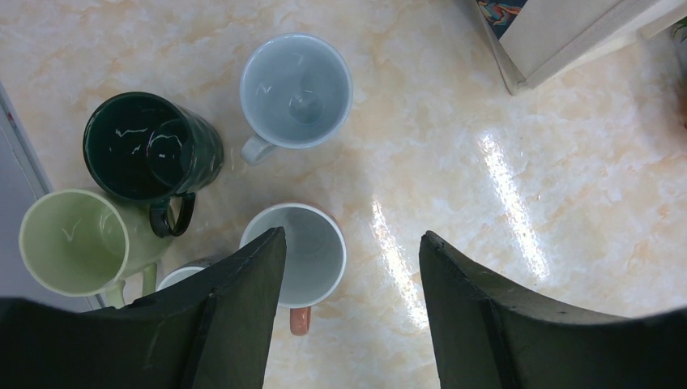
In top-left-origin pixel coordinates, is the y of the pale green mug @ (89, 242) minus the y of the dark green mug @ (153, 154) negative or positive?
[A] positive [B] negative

[A] positive

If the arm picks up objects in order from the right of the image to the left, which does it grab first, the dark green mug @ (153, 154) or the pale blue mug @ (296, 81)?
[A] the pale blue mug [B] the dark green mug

[A] the pale blue mug

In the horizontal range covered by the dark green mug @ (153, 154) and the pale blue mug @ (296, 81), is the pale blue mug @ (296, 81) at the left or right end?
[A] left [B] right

[B] right

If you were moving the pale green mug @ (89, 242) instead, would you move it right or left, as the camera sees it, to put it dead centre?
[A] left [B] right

[B] right

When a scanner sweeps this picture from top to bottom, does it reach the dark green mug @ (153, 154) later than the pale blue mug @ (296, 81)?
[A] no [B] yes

[B] yes

